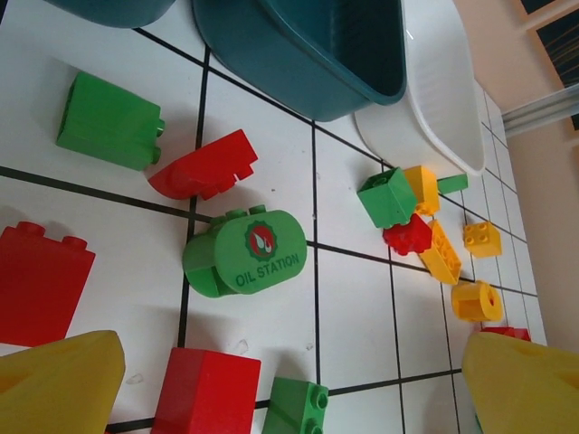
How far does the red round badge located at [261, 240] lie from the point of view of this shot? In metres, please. 0.186 m
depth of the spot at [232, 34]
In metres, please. 0.208 m
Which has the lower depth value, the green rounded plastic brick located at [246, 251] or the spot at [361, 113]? The green rounded plastic brick located at [246, 251]
